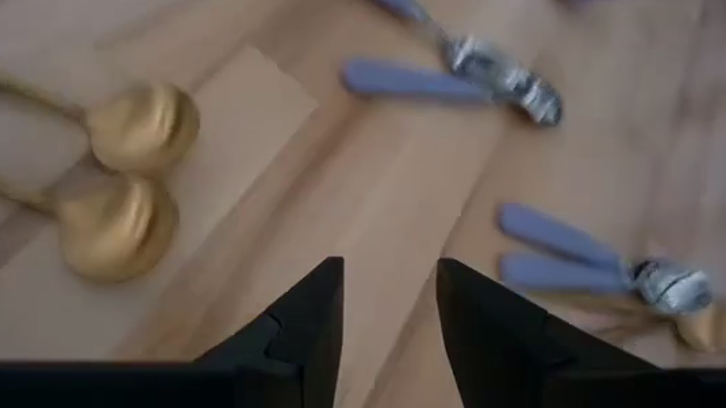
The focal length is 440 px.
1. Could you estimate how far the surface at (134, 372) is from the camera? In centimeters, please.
3.4 cm.
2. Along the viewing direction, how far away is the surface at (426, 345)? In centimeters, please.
20.5 cm.
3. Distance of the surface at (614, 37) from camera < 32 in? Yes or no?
Yes.
